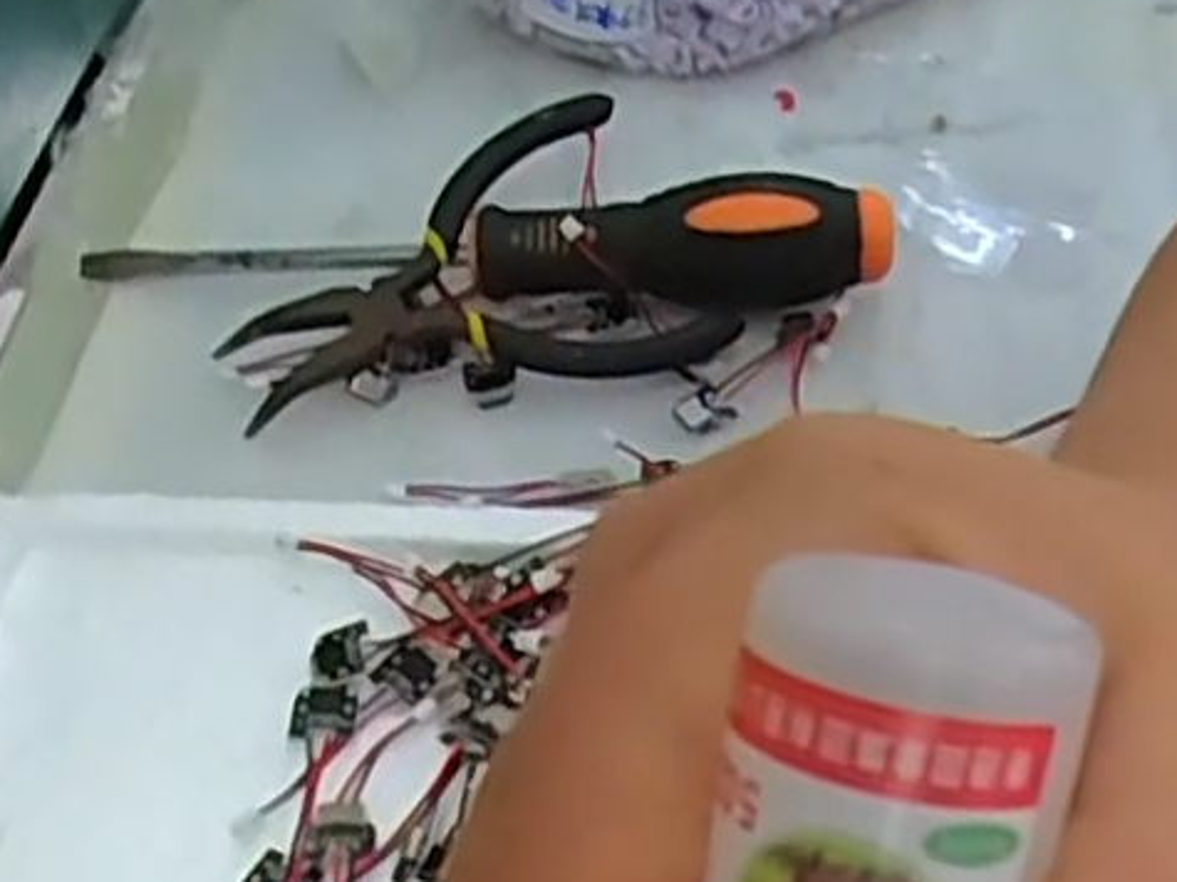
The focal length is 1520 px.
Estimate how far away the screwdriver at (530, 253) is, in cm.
37.7
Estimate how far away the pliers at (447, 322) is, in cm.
36.9
